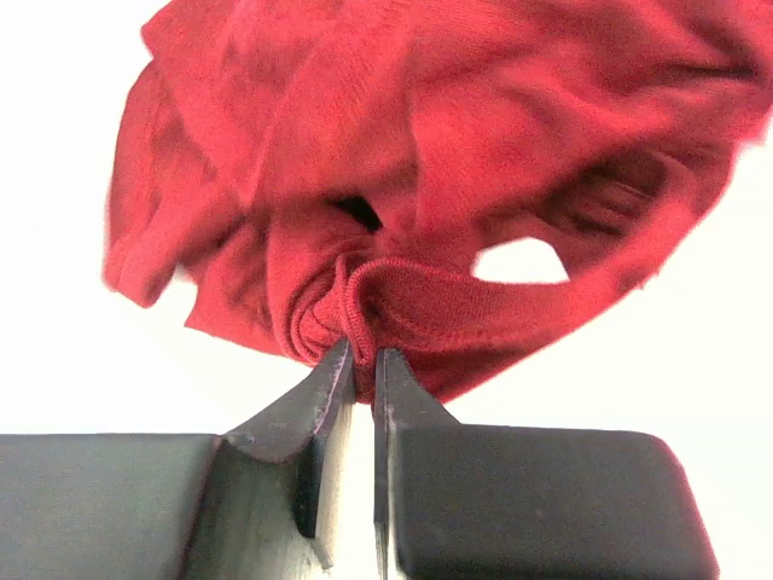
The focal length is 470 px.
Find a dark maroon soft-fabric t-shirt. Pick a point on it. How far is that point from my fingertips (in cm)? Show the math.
Where the fingertips would meet: at (364, 351), depth: about 14.9 cm
Dark maroon soft-fabric t-shirt: at (326, 156), depth: about 15.6 cm
Forward = object depth - fingertip depth = 15.6 - 14.9 = 0.7 cm
Right of the fingertips: about -1.3 cm
Down from the fingertips: about -6.3 cm
Distance = sqrt(forward^2 + right^2 + down^2) = sqrt(0.7^2 + (-1.3)^2 + (-6.3)^2) = 6.5 cm
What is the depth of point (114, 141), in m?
0.216
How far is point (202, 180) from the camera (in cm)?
19.0
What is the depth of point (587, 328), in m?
0.209
